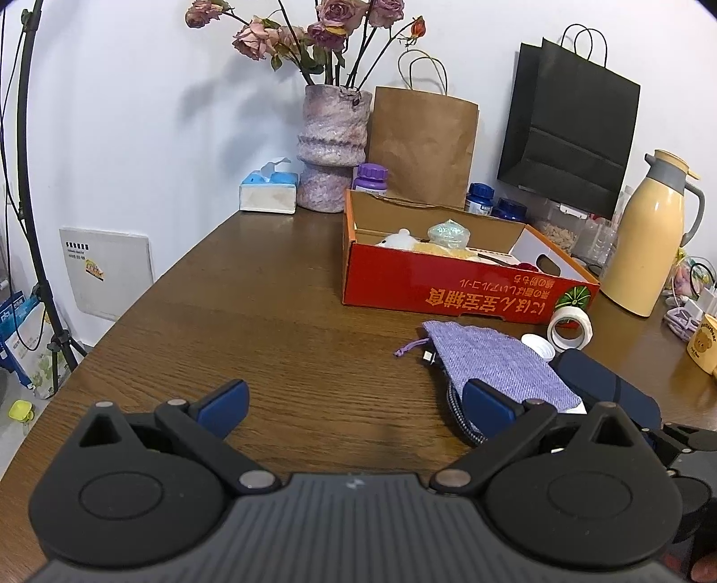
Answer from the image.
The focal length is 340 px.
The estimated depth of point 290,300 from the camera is 35 cm.
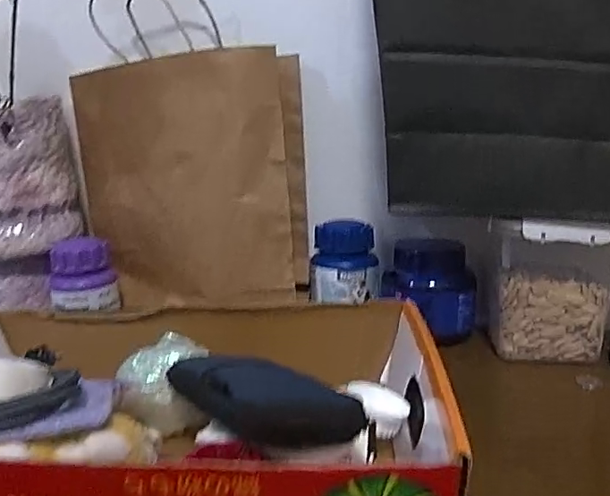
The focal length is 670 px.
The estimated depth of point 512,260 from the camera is 53 cm.
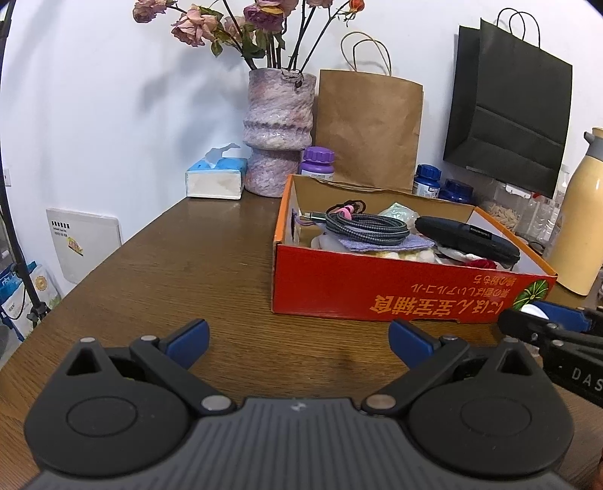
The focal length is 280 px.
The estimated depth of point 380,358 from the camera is 21 cm.
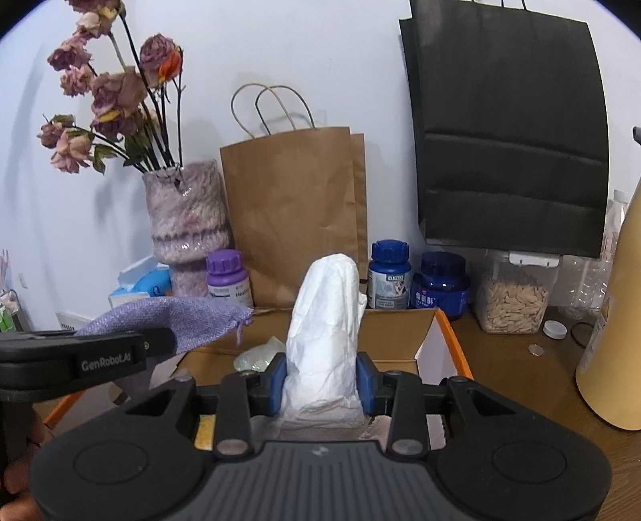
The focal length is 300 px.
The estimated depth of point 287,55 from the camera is 36 cm.
